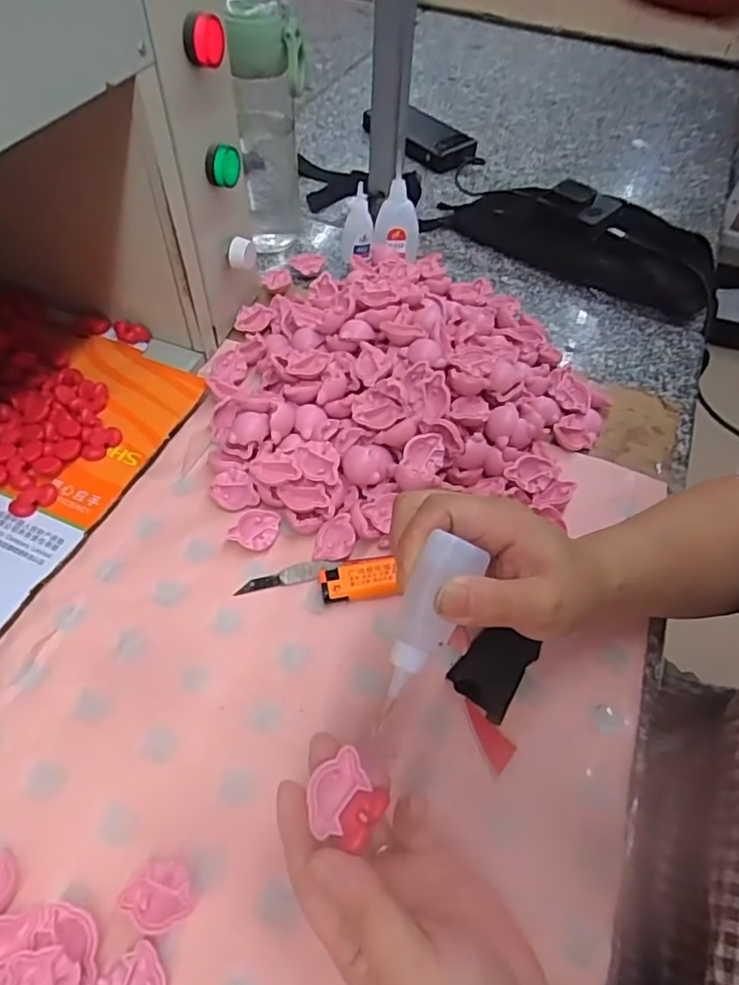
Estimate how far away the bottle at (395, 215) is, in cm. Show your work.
Edge pixels: (400, 156), (379, 247)
Actual span ≈ 9.4 cm
Span in the image = √((400 - 379)² + (247 - 156)²) = 93 px
Focal length ≈ 600 px
Depth = focal length · actual span / span in the image = 600 · 9.4 / 93 = 60.6 cm
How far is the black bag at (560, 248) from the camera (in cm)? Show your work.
Edge pixels: (439, 205), (710, 311)
Actual span ≈ 32.5 cm
Span in the image = √((710 - 439)² + (311 - 205)²) = 291 px
Depth = focal length · actual span / span in the image = 600 · 32.5 / 291 = 67.0 cm
